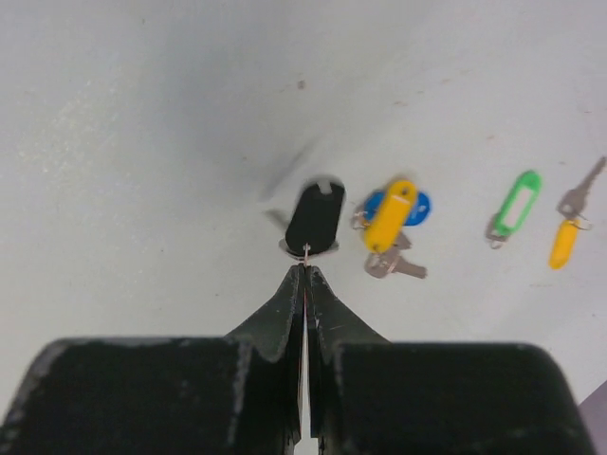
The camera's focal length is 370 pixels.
Input: How long would a straight line from the black-headed key at column 314, row 218 to the yellow-headed key at column 565, row 244 be in mm? Answer in a sentence.
Output: The Euclidean distance from the black-headed key at column 314, row 218 to the yellow-headed key at column 565, row 244 measures 230 mm.
Input: Please tell me the depth of the surface at column 222, row 169 as seen from the camera. Report lengths in mm. Answer in a sentence.
Output: The estimated depth of the surface at column 222, row 169 from the camera is 187 mm.
Input: Give me the direct distance from the blue-and-yellow-headed key at column 393, row 217 to the green-headed key at column 514, row 203. Report lengths in mm. Answer in a sentence.
Output: The distance from the blue-and-yellow-headed key at column 393, row 217 to the green-headed key at column 514, row 203 is 104 mm.
Input: Camera-to-green-headed key at column 514, row 203 range in mm? Answer in a sentence.
Output: The green-headed key at column 514, row 203 appears at a camera distance of 264 mm.
Input: So which is further, the pale green table at column 142, row 142 or the surface at column 272, row 163? Answer in a sentence.
Output: Between the pale green table at column 142, row 142 and the surface at column 272, row 163, the greater distance from the camera belongs to the surface at column 272, row 163.
Input: distance from camera to the blue-and-yellow-headed key at column 393, row 217 in mm? Answer in a sentence.
Output: The scene depth at the blue-and-yellow-headed key at column 393, row 217 is 226 mm.
